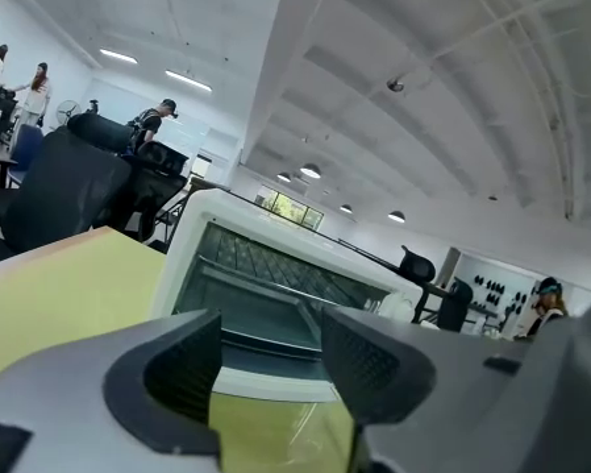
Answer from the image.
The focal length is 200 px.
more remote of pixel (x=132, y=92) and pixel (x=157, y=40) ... pixel (x=132, y=92)
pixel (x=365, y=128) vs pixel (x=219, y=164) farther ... pixel (x=219, y=164)
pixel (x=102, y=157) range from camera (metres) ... 0.7
